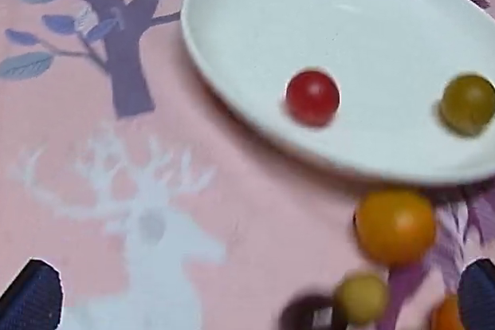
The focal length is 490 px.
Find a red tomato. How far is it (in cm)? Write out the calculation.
Position in the image: (312, 98)
Edges: (286, 85), (336, 110)
Span in the image = sqrt((336 - 286)**2 + (110 - 85)**2) = 56 px
Real span ~ 3.2 cm
Distance = focal length * real span / span in the image = 490 * 3.2 / 56 = 28.0 cm
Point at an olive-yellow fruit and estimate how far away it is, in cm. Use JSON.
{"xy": [469, 102], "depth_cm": 28.7}
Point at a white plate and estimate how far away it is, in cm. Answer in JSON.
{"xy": [346, 5], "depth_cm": 39.0}
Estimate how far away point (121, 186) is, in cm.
24.6
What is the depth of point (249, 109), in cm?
24.7
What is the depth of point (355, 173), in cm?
23.4
